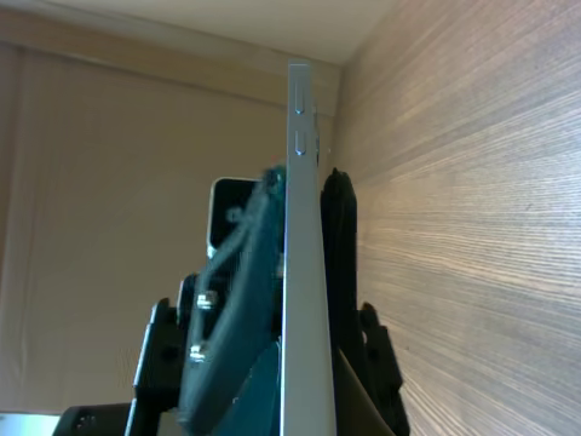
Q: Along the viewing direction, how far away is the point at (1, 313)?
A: It's 728 mm away.
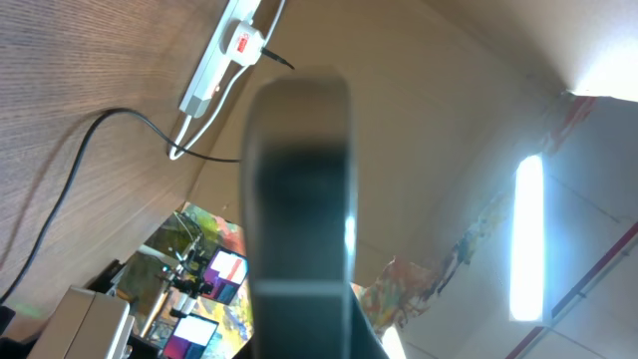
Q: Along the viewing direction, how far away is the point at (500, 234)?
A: It's 2759 mm away.
